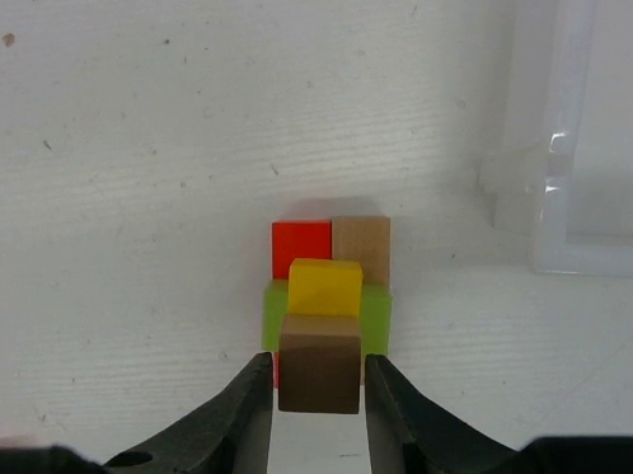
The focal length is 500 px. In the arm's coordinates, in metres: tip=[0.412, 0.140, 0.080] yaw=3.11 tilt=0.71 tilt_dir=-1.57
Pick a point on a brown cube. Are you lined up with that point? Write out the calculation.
Brown cube: at (320, 351)
Going straight down, the gripper lands at: (322, 356)
Offset right in the picture ≈ 0.000 m
Offset up in the picture ≈ 0.003 m
Picture right, in the arm's axes = (cos(yaw), sin(yaw)) = (cos(3.11), sin(3.11)) = (-1.000, 0.032)
Picture up, in the arm's axes = (-sin(yaw), cos(yaw)) = (-0.032, -1.000)
Move = offset right × picture right + offset up × picture up = 0.000 × (-1.000, 0.032) + 0.003 × (-0.032, -1.000) = (0.000, -0.003) m
Goal = tip + move = (0.412, 0.140) + (0.000, -0.003) = (0.412, 0.137) m
Length of the move = √(0.000² + (-0.003)²) = 0.003 m
Lined up (within 0.02 m)? 0.003 < 0.02, so yes
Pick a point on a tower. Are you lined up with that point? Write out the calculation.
Tower: at (326, 289)
Going straight down, the gripper lands at: (322, 356)
Offset right in the picture ≈ 0.000 m
Offset up in the picture ≈ 0.017 m
Picture right, in the arm's axes = (cos(yaw), sin(yaw)) = (cos(3.11), sin(3.11)) = (-1.000, 0.032)
Picture up, in the arm's axes = (-sin(yaw), cos(yaw)) = (-0.032, -1.000)
Move = offset right × picture right + offset up × picture up = 0.000 × (-1.000, 0.032) + 0.017 × (-0.032, -1.000) = (-0.001, -0.017) m
Goal = tip + move = (0.412, 0.140) + (-0.001, -0.017) = (0.411, 0.123) m
Length of the move = √((-0.001)² + (-0.017)²) = 0.017 m
Lined up (within 0.02 m)? 0.017 < 0.02, so yes
